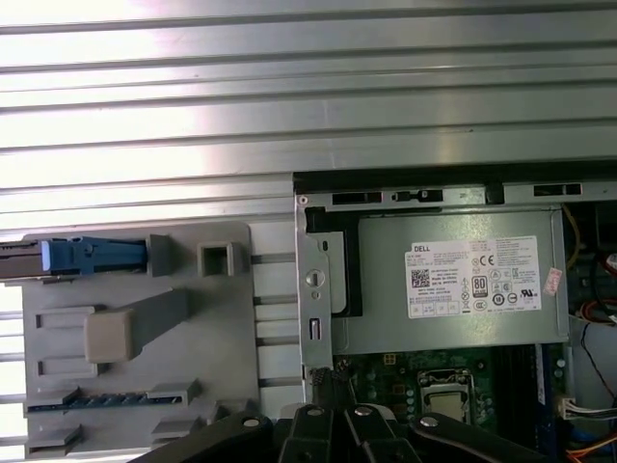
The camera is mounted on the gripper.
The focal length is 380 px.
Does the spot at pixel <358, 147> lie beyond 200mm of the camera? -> Yes
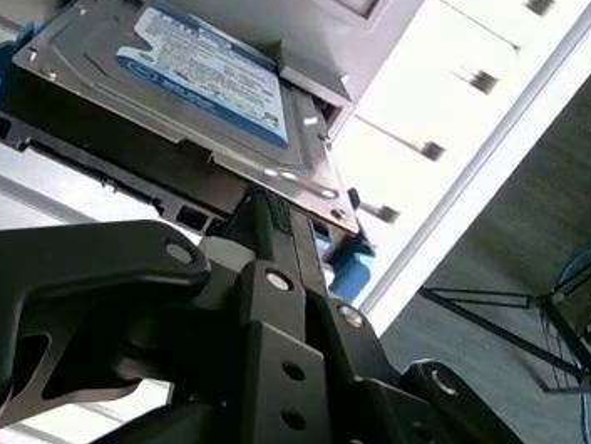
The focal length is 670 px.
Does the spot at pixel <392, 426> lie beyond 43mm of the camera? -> Yes
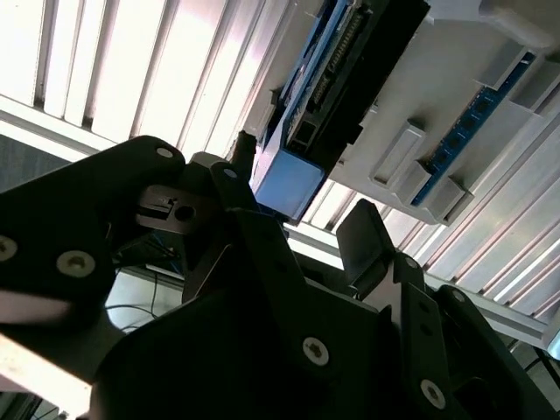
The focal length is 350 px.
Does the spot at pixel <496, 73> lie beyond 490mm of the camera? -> No
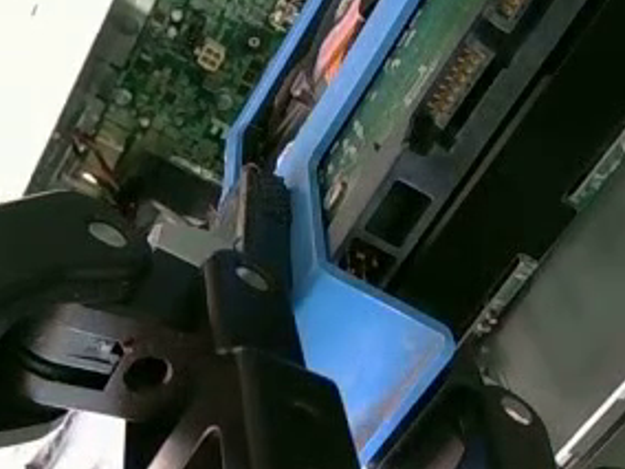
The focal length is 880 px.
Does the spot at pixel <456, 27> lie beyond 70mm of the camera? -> Yes
